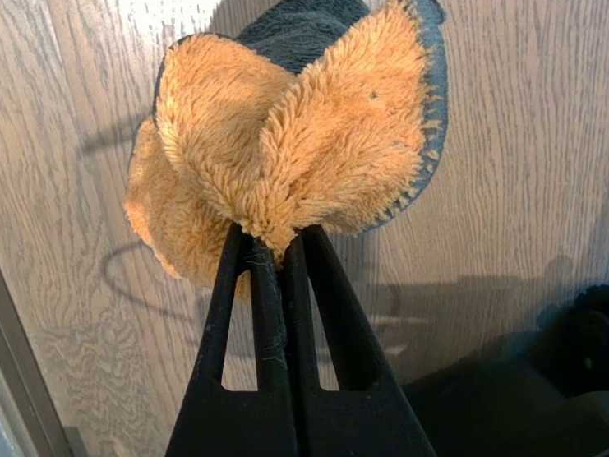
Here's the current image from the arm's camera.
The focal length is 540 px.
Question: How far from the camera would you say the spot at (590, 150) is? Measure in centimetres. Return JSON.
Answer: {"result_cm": 51.0}

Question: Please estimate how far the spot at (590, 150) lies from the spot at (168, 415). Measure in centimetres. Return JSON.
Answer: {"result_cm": 50.0}

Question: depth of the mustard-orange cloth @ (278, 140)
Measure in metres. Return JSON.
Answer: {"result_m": 0.135}

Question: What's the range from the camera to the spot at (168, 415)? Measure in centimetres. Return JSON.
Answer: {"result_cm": 59.7}

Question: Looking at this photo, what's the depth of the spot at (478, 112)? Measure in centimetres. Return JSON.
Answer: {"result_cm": 48.3}

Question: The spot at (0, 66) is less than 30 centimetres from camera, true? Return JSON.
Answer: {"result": false}

